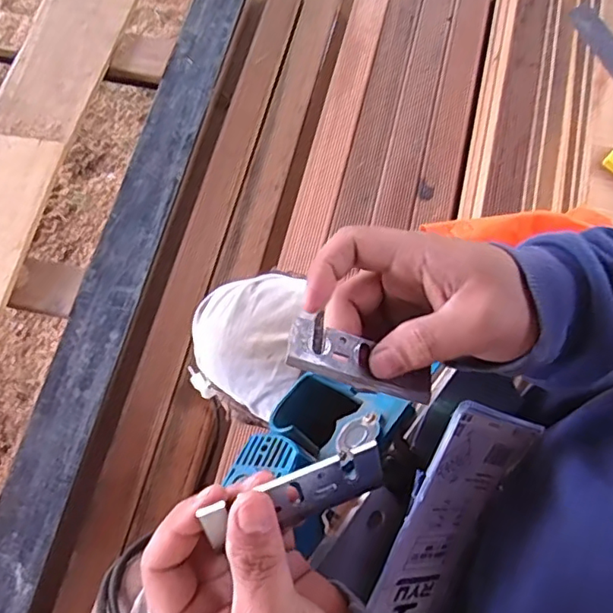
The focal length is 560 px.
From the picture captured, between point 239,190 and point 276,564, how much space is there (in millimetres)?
909

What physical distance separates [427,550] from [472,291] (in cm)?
18.5

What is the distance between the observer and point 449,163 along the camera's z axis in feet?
3.425

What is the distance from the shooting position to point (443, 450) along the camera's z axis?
0.325 metres

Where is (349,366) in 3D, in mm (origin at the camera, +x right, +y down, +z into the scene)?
(22, 30, 277)

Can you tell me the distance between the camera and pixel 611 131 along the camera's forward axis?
72.0cm

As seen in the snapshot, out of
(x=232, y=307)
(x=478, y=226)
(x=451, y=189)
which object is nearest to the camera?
(x=232, y=307)

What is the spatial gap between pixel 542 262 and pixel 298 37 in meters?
1.140

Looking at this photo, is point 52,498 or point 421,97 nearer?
point 52,498

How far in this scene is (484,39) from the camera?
118.4cm

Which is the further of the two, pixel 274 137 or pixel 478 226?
pixel 274 137

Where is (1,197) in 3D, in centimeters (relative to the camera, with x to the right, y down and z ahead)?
(-52.9, -18.9, 100.0)

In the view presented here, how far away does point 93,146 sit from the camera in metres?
2.191

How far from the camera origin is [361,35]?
46.12 inches

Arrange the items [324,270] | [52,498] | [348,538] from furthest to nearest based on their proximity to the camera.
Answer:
1. [52,498]
2. [348,538]
3. [324,270]

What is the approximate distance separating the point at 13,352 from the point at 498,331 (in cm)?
192.9

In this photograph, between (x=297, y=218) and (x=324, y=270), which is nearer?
(x=324, y=270)

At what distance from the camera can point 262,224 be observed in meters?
1.033

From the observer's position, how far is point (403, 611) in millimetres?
359

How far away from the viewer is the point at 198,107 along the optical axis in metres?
1.069

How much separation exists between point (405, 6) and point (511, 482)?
1126 millimetres

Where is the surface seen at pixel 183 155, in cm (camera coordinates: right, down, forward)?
(-22.0, -27.1, 102.2)

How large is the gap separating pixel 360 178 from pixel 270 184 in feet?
0.554
